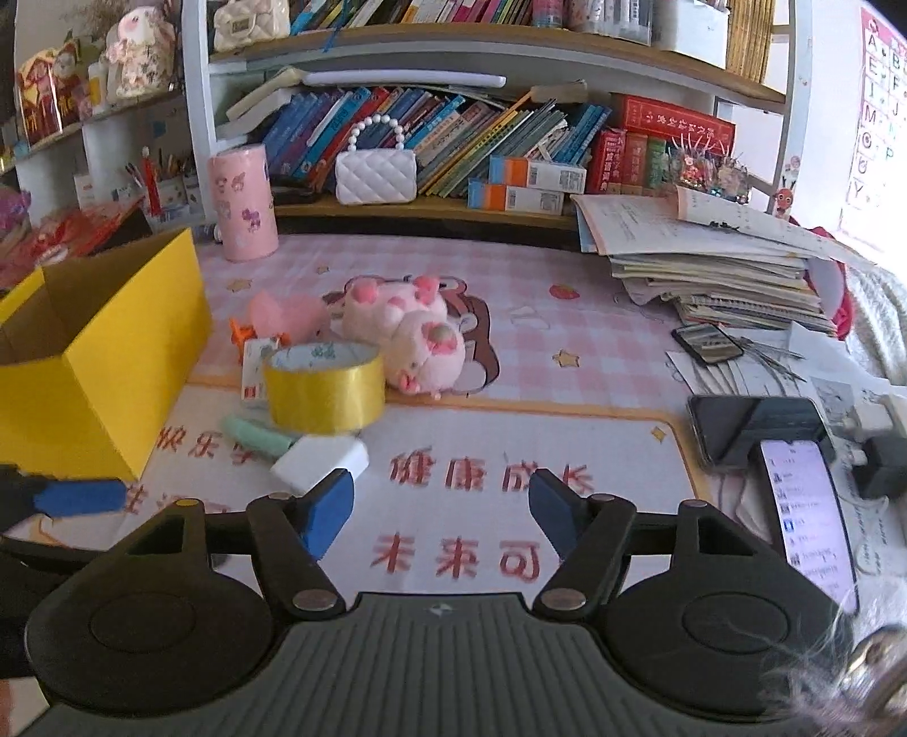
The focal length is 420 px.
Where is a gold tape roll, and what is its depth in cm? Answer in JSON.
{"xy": [323, 384], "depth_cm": 26.1}
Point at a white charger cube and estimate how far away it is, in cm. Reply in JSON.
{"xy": [318, 457], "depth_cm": 25.2}
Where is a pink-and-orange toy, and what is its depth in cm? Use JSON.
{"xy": [272, 317], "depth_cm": 33.9}
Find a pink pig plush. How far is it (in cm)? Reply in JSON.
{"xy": [406, 328], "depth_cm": 30.2}
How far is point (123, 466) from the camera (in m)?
0.24
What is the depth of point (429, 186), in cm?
63.6
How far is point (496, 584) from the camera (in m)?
0.21
